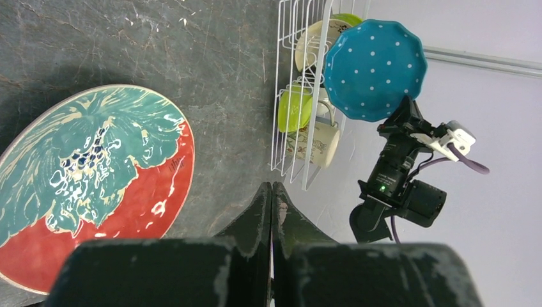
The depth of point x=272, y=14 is 494mm.
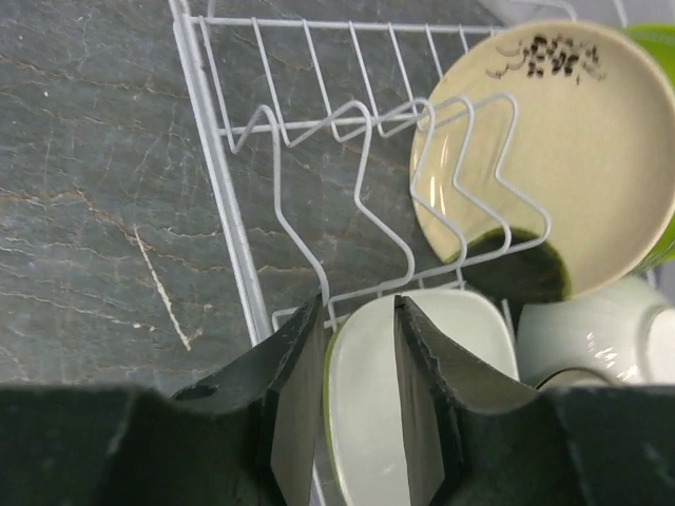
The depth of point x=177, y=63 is 258mm.
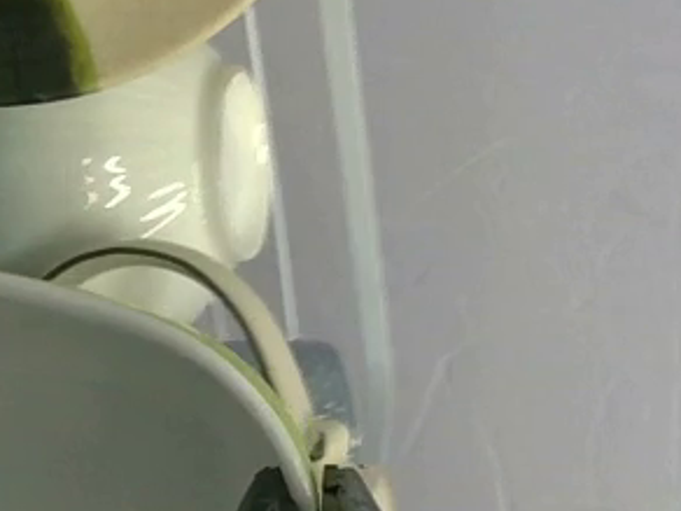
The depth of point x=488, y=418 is 419mm.
